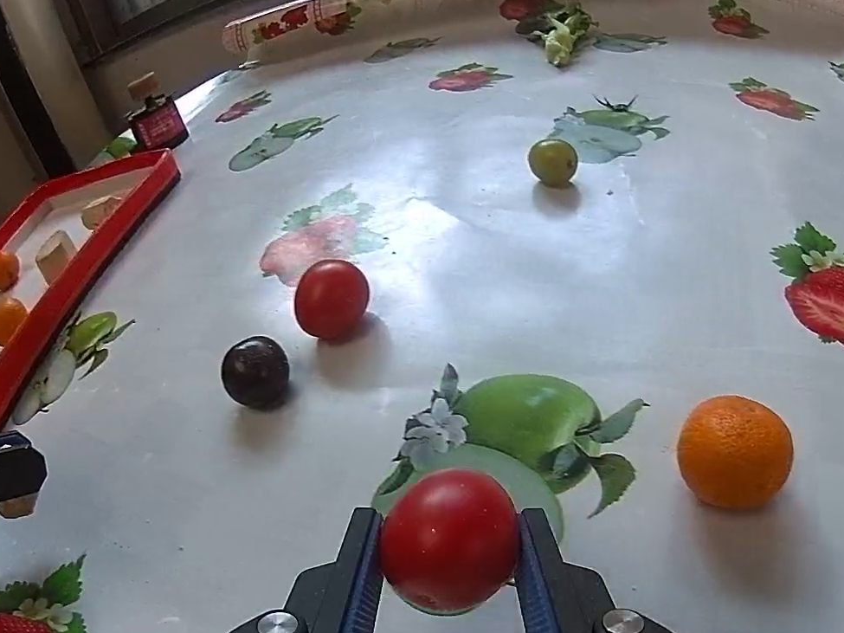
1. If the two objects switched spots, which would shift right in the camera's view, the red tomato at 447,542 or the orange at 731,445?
The red tomato.
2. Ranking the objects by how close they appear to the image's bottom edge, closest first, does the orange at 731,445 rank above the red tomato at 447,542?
No.
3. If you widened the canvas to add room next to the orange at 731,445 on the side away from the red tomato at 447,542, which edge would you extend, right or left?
Right.
